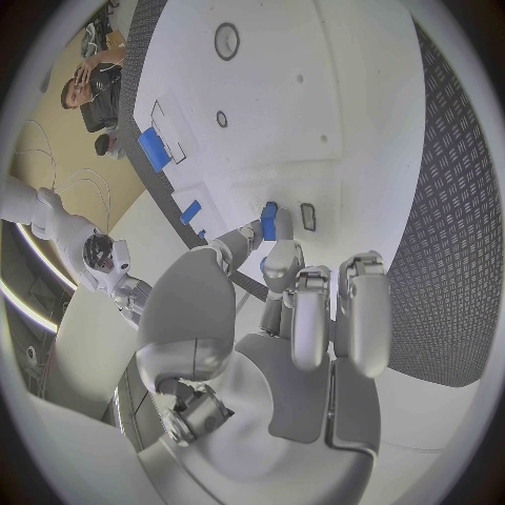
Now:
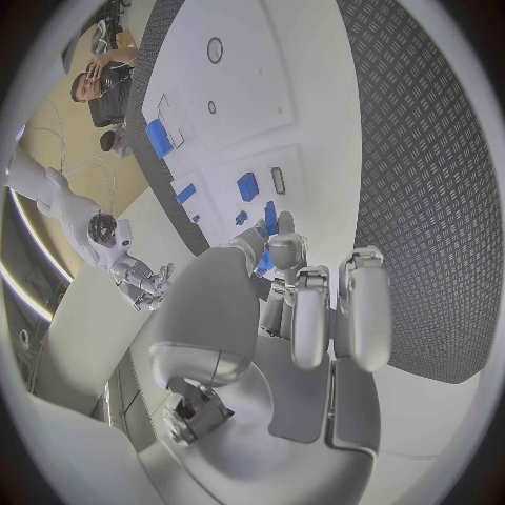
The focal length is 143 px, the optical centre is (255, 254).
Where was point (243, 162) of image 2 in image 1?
[263, 189]
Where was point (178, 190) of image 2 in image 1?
[181, 206]
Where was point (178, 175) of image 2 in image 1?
[179, 187]
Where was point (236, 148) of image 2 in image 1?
[254, 172]
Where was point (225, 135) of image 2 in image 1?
[240, 154]
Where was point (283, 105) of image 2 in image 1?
[328, 133]
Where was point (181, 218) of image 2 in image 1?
[184, 227]
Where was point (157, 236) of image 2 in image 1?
[158, 238]
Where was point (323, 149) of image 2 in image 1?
[368, 193]
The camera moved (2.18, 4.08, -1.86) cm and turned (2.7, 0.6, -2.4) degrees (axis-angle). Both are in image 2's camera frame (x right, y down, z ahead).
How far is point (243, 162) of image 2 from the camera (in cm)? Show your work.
Same point in image 1: (263, 189)
Lens distortion: too large to triangulate
Estimated depth ≈ 14.8 cm
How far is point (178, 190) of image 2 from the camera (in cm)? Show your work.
Same point in image 1: (181, 206)
Lens distortion: too large to triangulate
Estimated depth ≈ 29.2 cm
